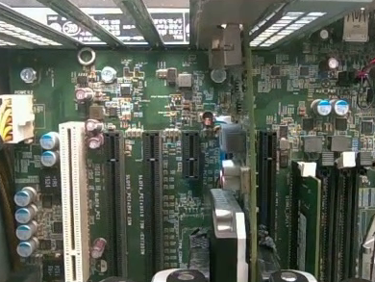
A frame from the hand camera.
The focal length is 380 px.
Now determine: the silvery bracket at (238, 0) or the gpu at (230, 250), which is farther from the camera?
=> gpu
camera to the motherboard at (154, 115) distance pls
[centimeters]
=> 20.6
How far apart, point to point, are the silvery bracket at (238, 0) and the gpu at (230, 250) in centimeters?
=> 7.7
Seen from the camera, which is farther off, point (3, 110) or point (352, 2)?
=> point (3, 110)
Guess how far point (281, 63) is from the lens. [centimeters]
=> 20.2
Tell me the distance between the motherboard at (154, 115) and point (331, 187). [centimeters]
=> 10.5
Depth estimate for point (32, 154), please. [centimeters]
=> 20.7
